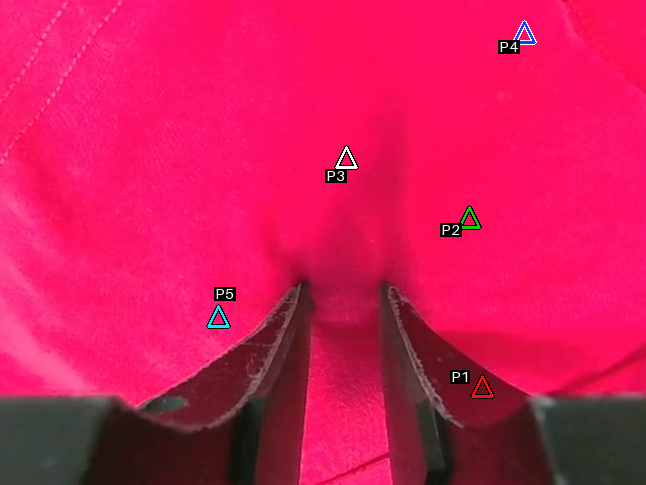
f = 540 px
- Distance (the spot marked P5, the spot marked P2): 8 centimeters
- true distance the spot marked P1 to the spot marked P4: 9 centimeters
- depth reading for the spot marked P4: 12 centimeters
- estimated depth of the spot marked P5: 16 centimeters
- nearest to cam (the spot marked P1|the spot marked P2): The spot marked P1
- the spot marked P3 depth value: 13 centimeters
